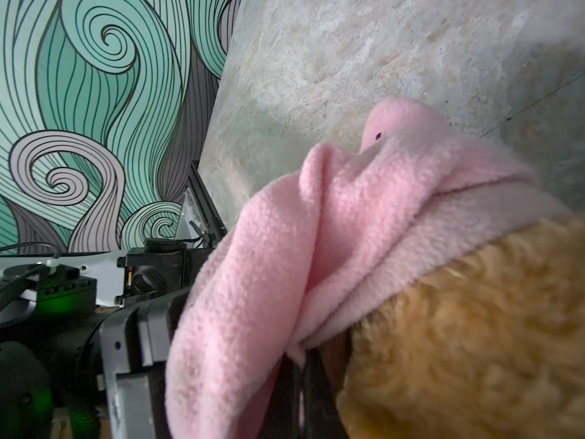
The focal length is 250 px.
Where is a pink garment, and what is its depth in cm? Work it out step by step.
Position in the image: (355, 224)
Endpoints: (270, 183), (365, 315)
Size in pixels = sqrt((365 - 270)^2 + (315 - 183)^2) = 163 px
True size: about 4.7 cm
Depth = focal length * true size / size in pixels = 250 * 4.7 / 163 = 7.2 cm
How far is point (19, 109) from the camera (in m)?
0.432
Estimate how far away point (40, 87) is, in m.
0.430
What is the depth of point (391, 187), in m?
0.069
